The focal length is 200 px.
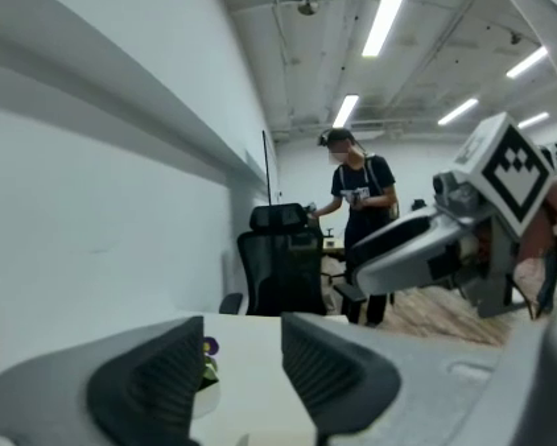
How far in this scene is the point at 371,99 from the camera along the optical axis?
355.8cm

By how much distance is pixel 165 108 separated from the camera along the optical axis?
522 mm

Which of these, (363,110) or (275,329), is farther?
(363,110)

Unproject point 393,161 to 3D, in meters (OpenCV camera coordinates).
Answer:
(2.807, -1.439, 4.552)

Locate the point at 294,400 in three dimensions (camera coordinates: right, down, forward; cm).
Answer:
(4.7, 33.0, 30.7)

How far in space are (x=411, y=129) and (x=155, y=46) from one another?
227.53 inches

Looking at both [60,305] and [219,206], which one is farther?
[219,206]

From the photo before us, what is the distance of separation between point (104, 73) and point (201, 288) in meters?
0.917

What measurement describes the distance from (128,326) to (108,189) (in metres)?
0.399

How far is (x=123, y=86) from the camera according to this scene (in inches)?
14.21

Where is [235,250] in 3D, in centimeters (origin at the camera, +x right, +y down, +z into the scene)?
(-31.5, 20.4, 145.3)

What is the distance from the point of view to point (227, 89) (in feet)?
3.417

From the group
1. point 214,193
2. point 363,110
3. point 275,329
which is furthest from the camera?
point 363,110

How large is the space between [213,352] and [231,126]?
1109 mm

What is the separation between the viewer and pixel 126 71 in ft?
1.039

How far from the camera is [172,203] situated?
2.287 feet

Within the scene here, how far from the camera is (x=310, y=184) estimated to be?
4341 millimetres

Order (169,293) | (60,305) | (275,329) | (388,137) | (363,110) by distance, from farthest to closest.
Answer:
1. (388,137)
2. (363,110)
3. (169,293)
4. (275,329)
5. (60,305)

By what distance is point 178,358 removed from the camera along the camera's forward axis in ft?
0.207

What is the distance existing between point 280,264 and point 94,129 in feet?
3.506

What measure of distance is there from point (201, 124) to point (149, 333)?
2.621ft

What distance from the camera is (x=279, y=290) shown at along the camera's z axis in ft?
3.761
